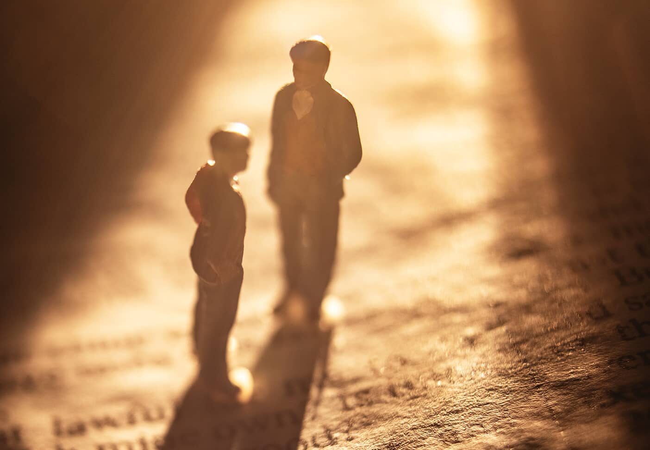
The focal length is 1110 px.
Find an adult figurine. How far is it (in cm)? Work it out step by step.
Location: (310, 172)
Edges: (309, 318), (315, 35)
Size in the image = √((315 - 309)² + (318 - 35)²) = 283 px
Physical size ≈ 2.1 cm
Distance = focal length · physical size / size in the image = 1110 · 2.1 / 283 = 8.2 cm
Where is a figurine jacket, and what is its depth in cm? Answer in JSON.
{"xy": [316, 142], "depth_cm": 8.1}
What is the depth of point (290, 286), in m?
0.09
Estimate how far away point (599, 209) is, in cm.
9.5
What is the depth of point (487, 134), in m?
0.11
